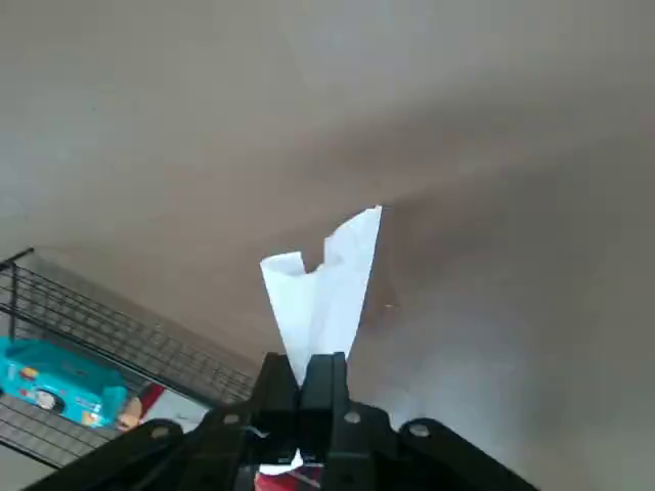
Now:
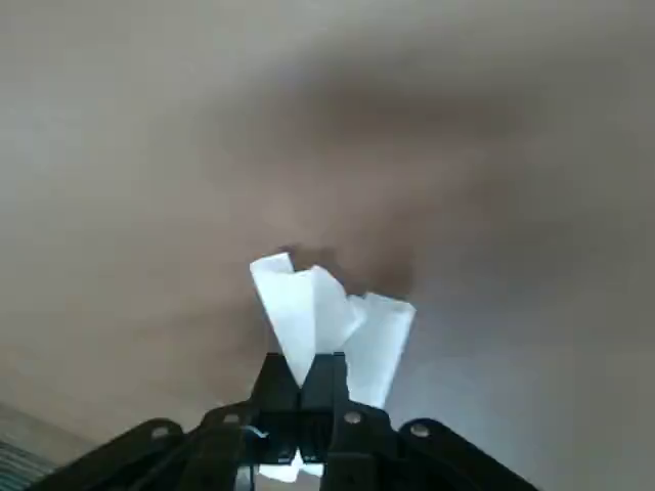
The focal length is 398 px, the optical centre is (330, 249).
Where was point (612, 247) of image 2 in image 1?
[553, 181]
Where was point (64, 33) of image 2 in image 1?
[257, 62]
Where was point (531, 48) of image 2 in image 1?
[505, 74]
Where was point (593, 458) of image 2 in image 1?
[552, 327]
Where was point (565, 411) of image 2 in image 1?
[533, 292]
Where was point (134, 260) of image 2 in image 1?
[269, 196]
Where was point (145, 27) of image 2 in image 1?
[304, 59]
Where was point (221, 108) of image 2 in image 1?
[339, 103]
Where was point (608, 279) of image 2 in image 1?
[552, 201]
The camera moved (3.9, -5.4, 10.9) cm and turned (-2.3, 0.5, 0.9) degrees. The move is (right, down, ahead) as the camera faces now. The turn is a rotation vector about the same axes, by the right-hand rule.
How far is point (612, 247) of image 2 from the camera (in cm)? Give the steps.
Same point in image 1: (553, 181)
Lens distortion: small
Without the rotation = (553, 181) rotated by (2.3, -0.5, -0.9) degrees = (549, 161)
Parallax in y = 161 - 247 = -86 px
Pixels from centre = 161 - 249 = -88 px
Depth = (focal length · move down - pixels from centre · move ahead) / parallax = (398 · (-5.4) - (-88) · 10.9) / (-86) = (-2149.2 - (-959.2)) / (-86) = -1190 / (-86) = 13.8 cm
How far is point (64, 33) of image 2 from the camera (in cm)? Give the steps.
Same point in image 1: (257, 62)
Lens distortion: small
Without the rotation = (257, 62) rotated by (2.3, -0.5, -0.9) degrees = (249, 43)
Parallax in x = 249 - 64 = 185 px
Pixels from centre = 249 - 330 = -81 px
Depth = (focal length · move right - pixels from centre · move ahead) / parallax = (398 · 3.9 - (-81) · 10.9) / 185 = (1552.2 - (-882.9)) / 185 = 2435.1 / 185 = 13.2 cm
